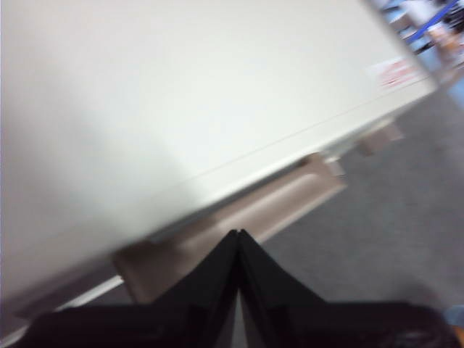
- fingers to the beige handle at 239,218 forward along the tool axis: 0.046 m
